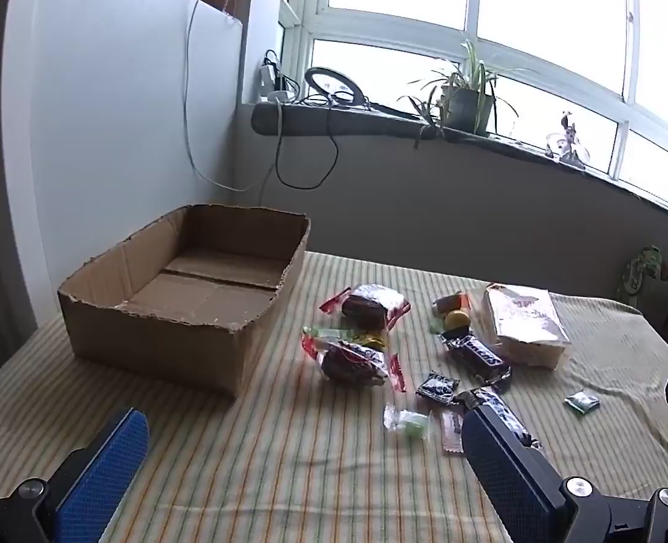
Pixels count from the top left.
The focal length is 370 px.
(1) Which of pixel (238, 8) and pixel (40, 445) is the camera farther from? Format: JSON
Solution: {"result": "pixel (238, 8)"}
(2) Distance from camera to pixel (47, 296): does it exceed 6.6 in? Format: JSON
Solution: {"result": true}
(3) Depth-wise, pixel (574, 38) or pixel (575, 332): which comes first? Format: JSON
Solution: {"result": "pixel (575, 332)"}
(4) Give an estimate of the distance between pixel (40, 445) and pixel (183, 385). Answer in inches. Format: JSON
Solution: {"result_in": 5}
